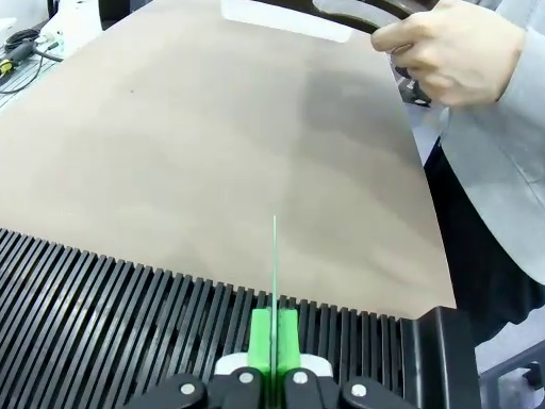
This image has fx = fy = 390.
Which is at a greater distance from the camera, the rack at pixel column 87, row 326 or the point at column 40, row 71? The point at column 40, row 71, by depth.
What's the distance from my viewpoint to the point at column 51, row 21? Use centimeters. 85 cm.
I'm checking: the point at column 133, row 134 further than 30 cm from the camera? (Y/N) Y
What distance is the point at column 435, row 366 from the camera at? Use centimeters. Approximately 23 cm.
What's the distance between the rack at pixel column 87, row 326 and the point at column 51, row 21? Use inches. Estimated: 39 in.
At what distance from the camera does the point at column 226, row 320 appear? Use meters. Close to 0.25 m.
